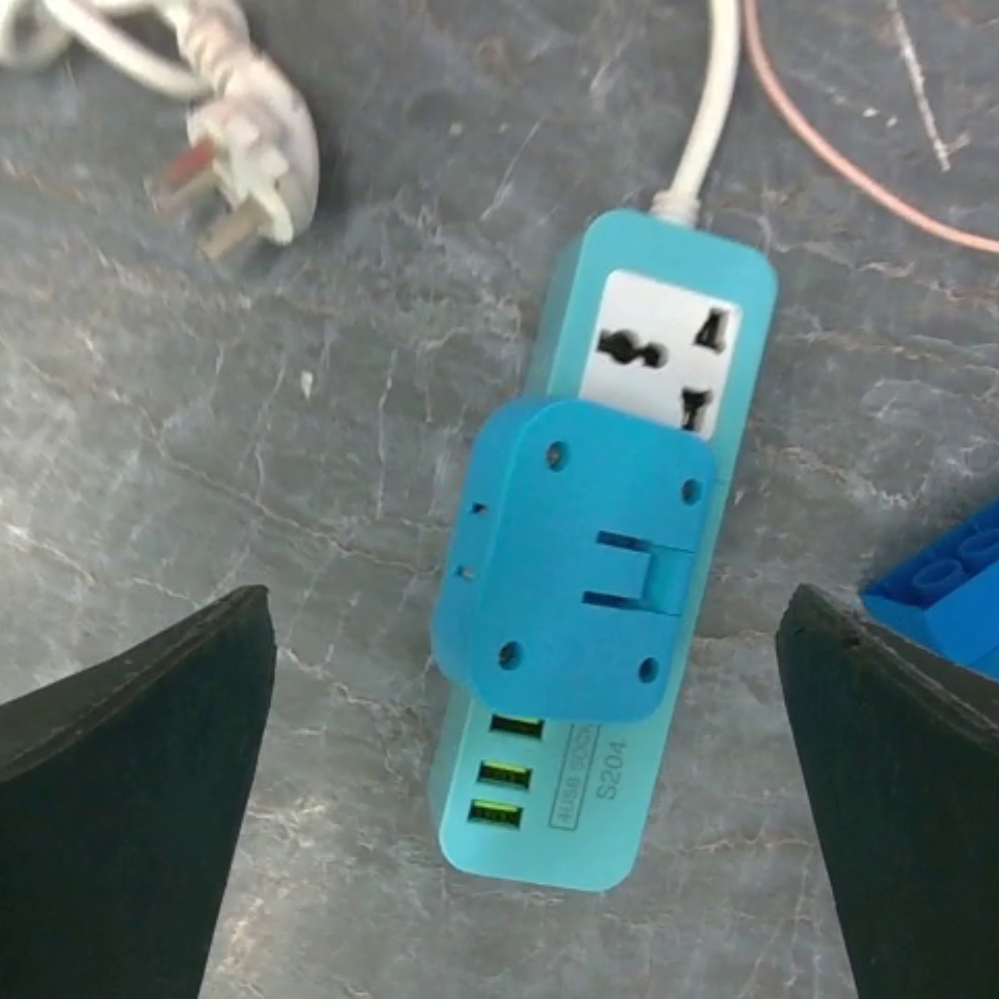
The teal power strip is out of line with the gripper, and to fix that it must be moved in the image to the left.
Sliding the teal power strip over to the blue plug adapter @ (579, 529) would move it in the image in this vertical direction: down.
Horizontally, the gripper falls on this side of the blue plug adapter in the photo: left
